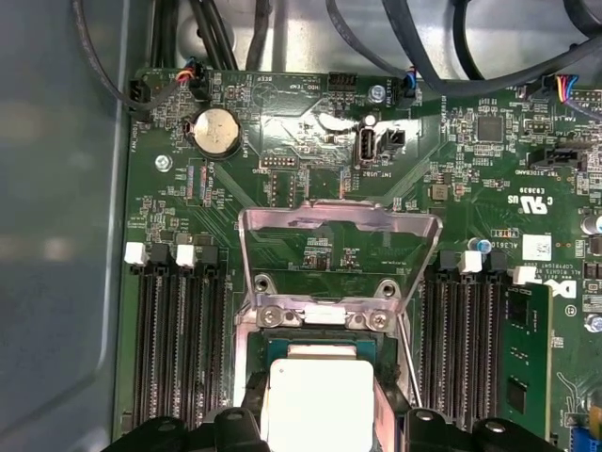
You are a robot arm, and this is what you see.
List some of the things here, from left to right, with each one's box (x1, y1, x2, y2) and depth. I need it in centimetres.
1. green motherboard: [115, 71, 602, 448]; 15.4 cm
2. black RAM slot: [132, 267, 154, 428]; 16.1 cm
3. black cable: [150, 0, 165, 68]; 18.1 cm
4. black cable: [162, 0, 178, 68]; 18.5 cm
5. black RAM slot: [180, 275, 202, 428]; 16.2 cm
6. black cable: [189, 0, 225, 70]; 18.1 cm
7. black cable: [201, 0, 238, 71]; 18.1 cm
8. black RAM slot: [203, 269, 225, 415]; 16.3 cm
9. metal CPU socket bracket: [234, 201, 442, 405]; 16.1 cm
10. black cable: [246, 0, 272, 71]; 18.3 cm
11. black cable: [325, 0, 406, 79]; 12.2 cm
12. black cable: [382, 0, 602, 97]; 11.7 cm
13. black RAM slot: [420, 281, 436, 407]; 16.3 cm
14. black cable: [452, 0, 484, 80]; 17.3 cm
15. black RAM slot: [462, 275, 484, 431]; 16.0 cm
16. black RAM slot: [487, 280, 505, 417]; 15.9 cm
17. black cable: [563, 99, 602, 121]; 15.2 cm

